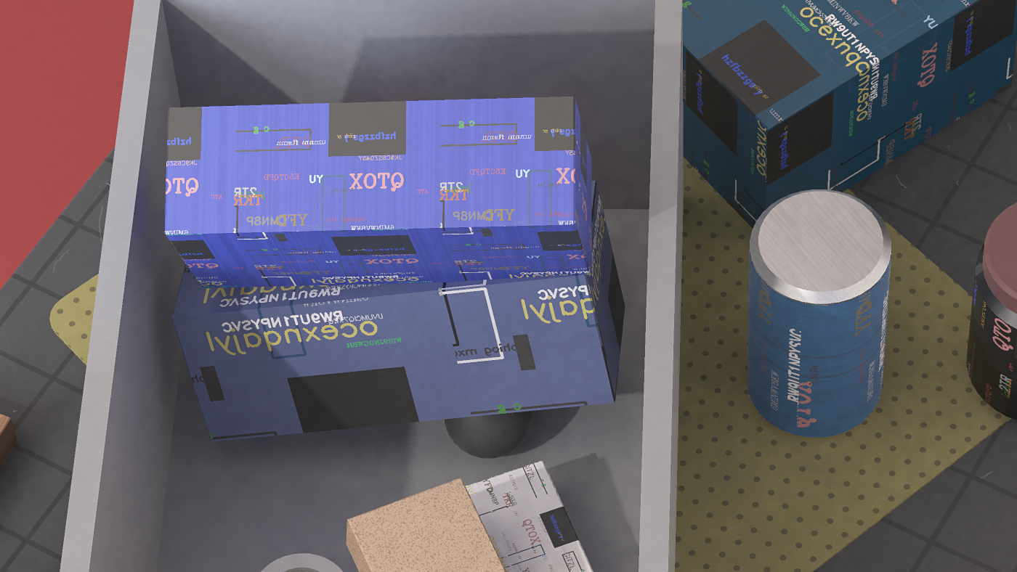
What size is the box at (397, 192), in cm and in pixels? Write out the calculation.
True span ≈ 19.5 cm
Edge pixels: (165, 198), (591, 187)
Span in pixels = √((591 - 165)² + (198 - 187)²) = 426 px
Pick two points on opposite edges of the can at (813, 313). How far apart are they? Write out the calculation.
True span ≈ 6.5 cm
Edge pixels: (748, 312), (886, 315)
Span in pixels = √((886 - 748)² + (315 - 312)²) = 138 px
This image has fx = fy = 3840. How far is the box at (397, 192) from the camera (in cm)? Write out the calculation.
Distance from the camera = focal length × true span / span in pixels = 3840 × 19.5 / 426 = 175.8 cm
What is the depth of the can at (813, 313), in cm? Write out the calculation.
Distance from the camera = focal length × true span / span in pixels = 3840 × 6.5 / 138 = 180.9 cm
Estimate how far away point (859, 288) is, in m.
1.77
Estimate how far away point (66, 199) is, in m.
2.77
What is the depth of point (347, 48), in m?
1.85
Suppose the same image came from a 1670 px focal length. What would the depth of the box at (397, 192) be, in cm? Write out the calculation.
Distance from the camera = focal length × true span / span in pixels = 1670 × 19.5 / 426 = 76.4 cm
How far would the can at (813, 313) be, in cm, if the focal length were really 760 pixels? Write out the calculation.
Distance from the camera = focal length × true span / span in pixels = 760 × 6.5 / 138 = 35.8 cm
